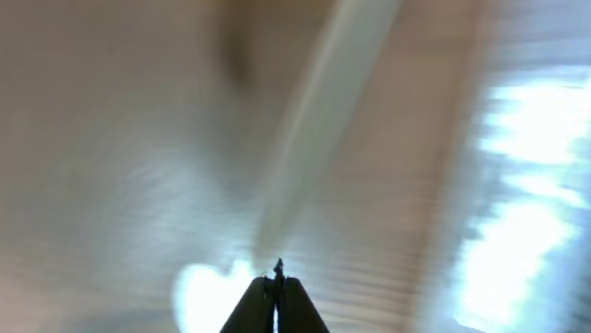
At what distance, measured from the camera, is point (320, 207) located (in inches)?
9.12

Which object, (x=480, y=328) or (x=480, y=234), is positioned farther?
(x=480, y=328)

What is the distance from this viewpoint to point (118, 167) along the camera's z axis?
20.6 cm

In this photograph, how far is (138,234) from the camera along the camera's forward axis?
0.716 ft

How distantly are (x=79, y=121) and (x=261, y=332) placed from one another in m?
0.178

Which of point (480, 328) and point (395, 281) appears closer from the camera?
point (395, 281)

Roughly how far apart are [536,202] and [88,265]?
28.9 cm

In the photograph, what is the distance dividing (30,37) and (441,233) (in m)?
0.266

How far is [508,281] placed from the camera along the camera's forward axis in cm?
26.7

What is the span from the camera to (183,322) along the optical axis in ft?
0.780

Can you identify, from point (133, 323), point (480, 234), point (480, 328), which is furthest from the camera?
point (480, 328)

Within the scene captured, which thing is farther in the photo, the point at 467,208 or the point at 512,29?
the point at 467,208

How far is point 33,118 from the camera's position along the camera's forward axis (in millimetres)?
193

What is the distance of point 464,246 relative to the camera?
25.4 cm

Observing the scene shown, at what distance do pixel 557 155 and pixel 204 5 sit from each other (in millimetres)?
235

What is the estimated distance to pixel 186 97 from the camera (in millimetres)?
203

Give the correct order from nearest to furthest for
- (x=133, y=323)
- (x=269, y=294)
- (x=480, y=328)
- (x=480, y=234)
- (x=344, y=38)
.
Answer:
(x=269, y=294)
(x=344, y=38)
(x=133, y=323)
(x=480, y=234)
(x=480, y=328)

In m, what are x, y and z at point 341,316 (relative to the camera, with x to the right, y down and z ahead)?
(0.031, 0.102, 0.255)

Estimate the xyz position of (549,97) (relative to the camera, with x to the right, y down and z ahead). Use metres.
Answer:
(0.155, -0.043, 0.236)

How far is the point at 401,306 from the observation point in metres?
0.260

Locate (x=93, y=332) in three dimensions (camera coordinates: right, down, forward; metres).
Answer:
(-0.130, 0.107, 0.230)

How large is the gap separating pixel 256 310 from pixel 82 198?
177 millimetres

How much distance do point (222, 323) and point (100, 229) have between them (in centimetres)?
9.9
